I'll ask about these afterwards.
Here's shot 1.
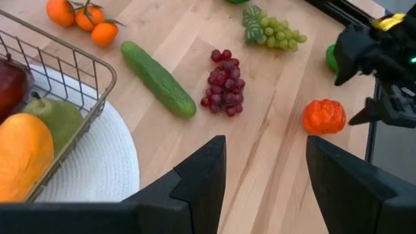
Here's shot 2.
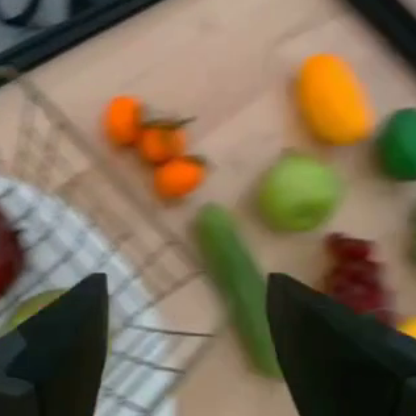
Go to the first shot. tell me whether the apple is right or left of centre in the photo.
left
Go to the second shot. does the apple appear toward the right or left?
right
